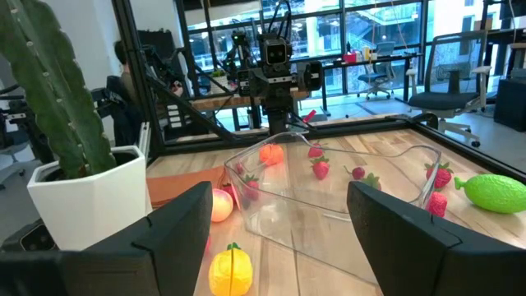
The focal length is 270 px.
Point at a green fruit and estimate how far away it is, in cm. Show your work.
Location: (496, 191)
Endpoints: (490, 174), (490, 210)
Span in the image = 210 - 174 = 36 px
True span ≈ 4.9 cm
Distance = focal length * true span / span in the image = 270 * 4.9 / 36 = 36.8 cm
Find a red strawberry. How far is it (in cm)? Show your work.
Location: (320, 165)
Endpoints: (319, 158), (323, 179)
Span in the image = sqrt((323 - 319)^2 + (179 - 158)^2) = 21 px
True span ≈ 3.8 cm
Distance = focal length * true span / span in the image = 270 * 3.8 / 21 = 48.9 cm
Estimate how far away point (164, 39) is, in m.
3.49
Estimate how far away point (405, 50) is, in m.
3.60
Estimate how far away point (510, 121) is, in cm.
276.6
